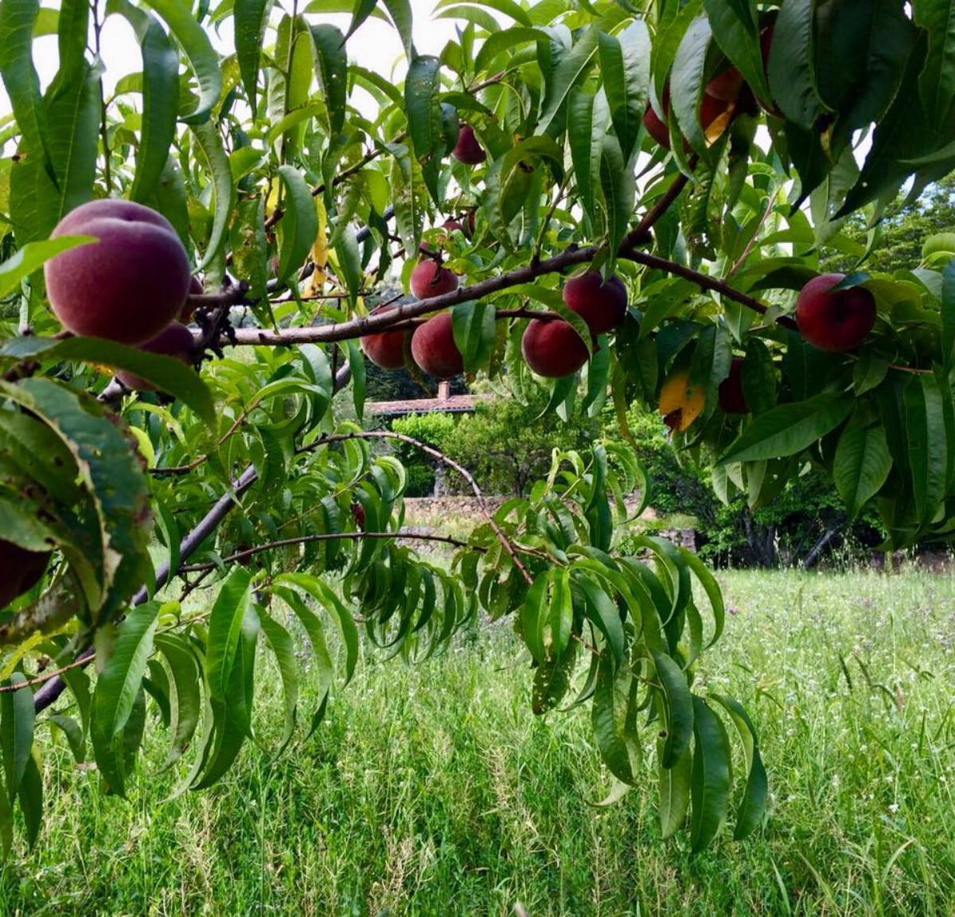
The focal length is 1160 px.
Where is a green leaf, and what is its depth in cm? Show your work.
Position in the image: (120, 696)
Edges: (109, 789), (139, 606)
Apparent size = √((139 − 109)² + (789 − 606)²) = 185 px
Actual size ≈ 11.7 cm
Distance from the camera = focal length × actual size / apparent size = 1160 × 11.7 / 185 = 73.4 cm
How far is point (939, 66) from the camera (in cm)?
66.0
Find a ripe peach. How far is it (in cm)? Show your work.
Position in the image: (118, 272)
Edges: (113, 339), (126, 201)
Apparent size = √((126 − 113)² + (339 − 201)²) = 139 px
Actual size ≈ 7.8 cm
Distance from the camera = focal length × actual size / apparent size = 1160 × 7.8 / 139 = 65.1 cm
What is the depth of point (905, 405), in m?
0.72
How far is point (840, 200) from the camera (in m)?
0.68
